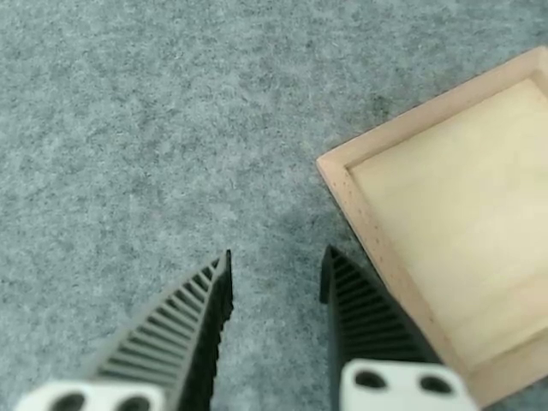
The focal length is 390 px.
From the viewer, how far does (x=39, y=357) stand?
0.18 meters

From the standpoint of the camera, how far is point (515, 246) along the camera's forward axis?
0.545ft

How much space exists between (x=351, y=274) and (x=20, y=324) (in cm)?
16.4

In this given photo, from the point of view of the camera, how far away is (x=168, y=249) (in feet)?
0.61

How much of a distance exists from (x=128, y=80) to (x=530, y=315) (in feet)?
0.74

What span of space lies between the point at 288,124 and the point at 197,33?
7.8cm

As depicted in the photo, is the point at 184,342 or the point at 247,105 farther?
the point at 247,105

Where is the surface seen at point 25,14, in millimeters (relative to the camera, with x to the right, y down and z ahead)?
(-152, -118, 236)

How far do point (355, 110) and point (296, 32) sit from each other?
0.187 ft

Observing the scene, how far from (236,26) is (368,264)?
5.79 inches

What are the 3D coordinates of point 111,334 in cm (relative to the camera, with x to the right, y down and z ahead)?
(-7.4, 5.8, 17.8)

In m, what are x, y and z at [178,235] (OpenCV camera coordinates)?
(-0.045, 0.013, 0.186)

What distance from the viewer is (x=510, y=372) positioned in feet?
0.50

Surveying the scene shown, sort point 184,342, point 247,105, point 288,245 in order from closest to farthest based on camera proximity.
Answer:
point 184,342
point 288,245
point 247,105

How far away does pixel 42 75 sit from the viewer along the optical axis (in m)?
0.22

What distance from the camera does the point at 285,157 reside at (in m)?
0.19

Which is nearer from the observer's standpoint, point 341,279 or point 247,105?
point 341,279

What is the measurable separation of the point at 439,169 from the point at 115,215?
15.7 cm

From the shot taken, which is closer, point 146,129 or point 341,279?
point 341,279

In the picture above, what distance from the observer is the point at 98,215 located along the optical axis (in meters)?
0.19

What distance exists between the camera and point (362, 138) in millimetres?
182

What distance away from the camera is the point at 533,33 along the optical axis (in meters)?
0.19

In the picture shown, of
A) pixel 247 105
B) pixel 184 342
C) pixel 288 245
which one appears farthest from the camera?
pixel 247 105
